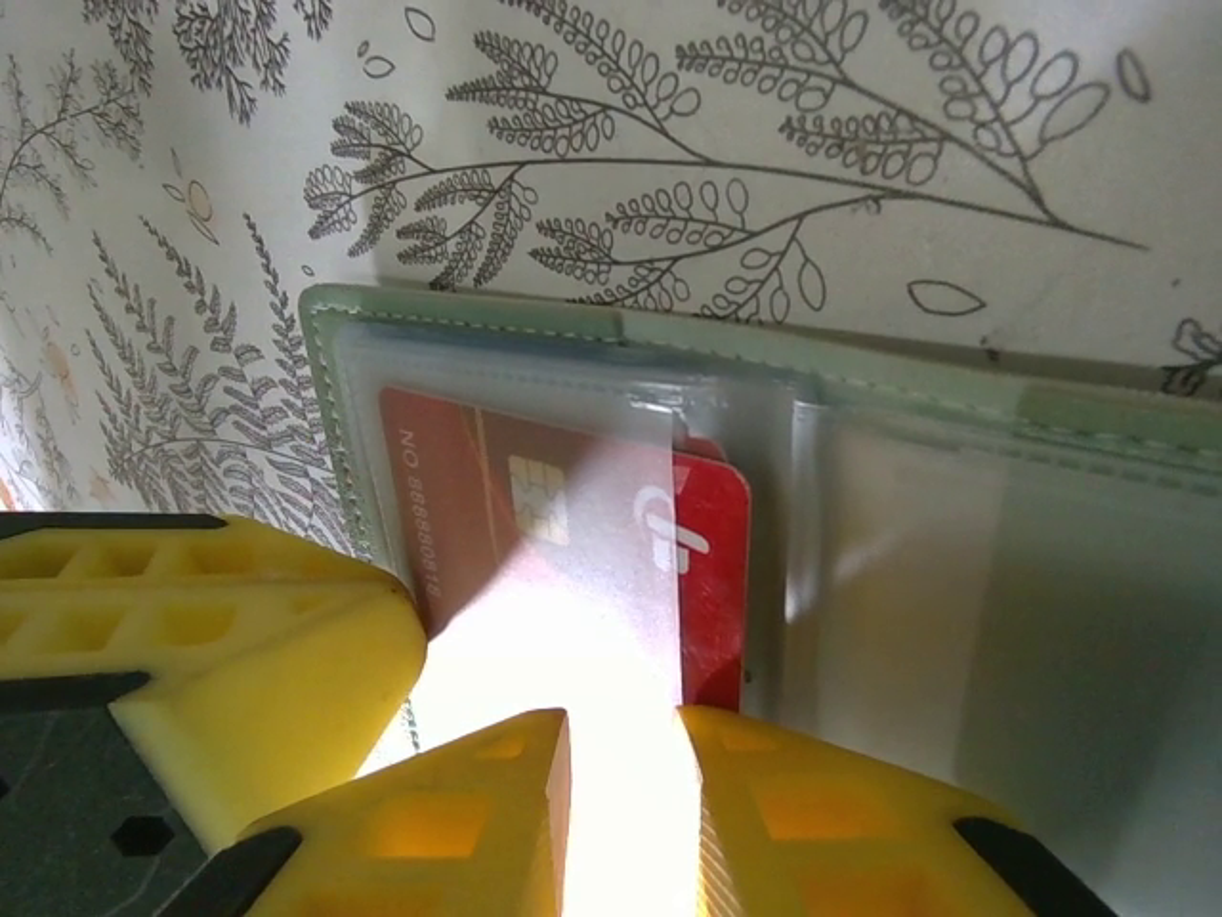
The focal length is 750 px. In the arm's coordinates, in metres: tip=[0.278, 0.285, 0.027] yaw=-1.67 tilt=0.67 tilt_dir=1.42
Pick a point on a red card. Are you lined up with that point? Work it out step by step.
Red card: at (478, 488)
Spot straight below the gripper: (653, 715)
Offset right in the image ≈ -0.028 m
Offset up in the image ≈ 0.025 m
Image right, in the arm's axes = (cos(yaw), sin(yaw)) = (cos(-1.67), sin(-1.67)) = (-0.099, -0.995)
Image up, in the arm's axes = (-sin(yaw), cos(yaw)) = (0.995, -0.099)
Move = offset right × image right + offset up × image up = -0.028 × (-0.099, -0.995) + 0.025 × (0.995, -0.099) = (0.028, 0.025) m
New position = tip + move = (0.278, 0.285) + (0.028, 0.025) = (0.306, 0.310) m
Distance to move = √(0.028² + 0.025²) = 0.038 m
Lined up (within 0.02 m)? 0.038 ≥ 0.02, so no
